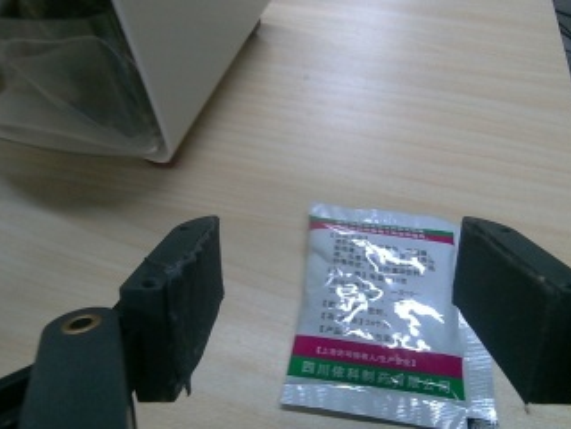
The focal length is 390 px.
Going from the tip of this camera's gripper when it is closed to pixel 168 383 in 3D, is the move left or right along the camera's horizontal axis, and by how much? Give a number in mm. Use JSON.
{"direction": "left", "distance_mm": 35}

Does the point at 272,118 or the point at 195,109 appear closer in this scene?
the point at 195,109

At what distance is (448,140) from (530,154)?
0.04m

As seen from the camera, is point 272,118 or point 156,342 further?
point 272,118

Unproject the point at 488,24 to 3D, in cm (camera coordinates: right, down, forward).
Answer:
(14.2, -13.4, 26.5)

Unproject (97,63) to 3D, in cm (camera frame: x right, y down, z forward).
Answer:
(-6.4, -5.2, 13.4)

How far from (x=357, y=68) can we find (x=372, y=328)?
0.16m

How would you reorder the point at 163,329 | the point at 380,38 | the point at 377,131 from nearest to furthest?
the point at 163,329 → the point at 377,131 → the point at 380,38

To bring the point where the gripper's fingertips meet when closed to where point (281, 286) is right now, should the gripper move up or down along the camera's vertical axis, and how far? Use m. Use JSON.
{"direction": "down", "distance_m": 0.020}

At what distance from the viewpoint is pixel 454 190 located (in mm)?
181

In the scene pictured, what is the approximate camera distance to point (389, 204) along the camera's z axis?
0.18 m

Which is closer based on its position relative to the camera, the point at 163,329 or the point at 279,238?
the point at 163,329

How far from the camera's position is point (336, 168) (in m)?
0.19

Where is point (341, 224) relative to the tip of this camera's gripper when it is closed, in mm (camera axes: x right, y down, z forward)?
(11, -4, 58)

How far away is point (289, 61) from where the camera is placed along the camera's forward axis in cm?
24.3

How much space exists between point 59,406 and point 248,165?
0.15 metres

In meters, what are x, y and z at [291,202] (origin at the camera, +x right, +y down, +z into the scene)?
(0.003, -0.005, 0.180)

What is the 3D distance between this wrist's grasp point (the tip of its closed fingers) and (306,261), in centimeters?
5.2

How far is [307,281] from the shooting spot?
0.15m

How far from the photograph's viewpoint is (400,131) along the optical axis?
0.20 m

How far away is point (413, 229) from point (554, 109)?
12.5 centimetres

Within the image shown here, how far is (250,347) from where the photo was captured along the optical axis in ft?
0.47

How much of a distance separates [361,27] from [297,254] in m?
0.18

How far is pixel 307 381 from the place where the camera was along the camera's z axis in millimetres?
133

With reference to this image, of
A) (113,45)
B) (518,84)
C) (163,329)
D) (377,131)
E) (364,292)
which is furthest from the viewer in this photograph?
(518,84)

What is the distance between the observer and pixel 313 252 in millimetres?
163

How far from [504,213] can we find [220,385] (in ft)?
0.46
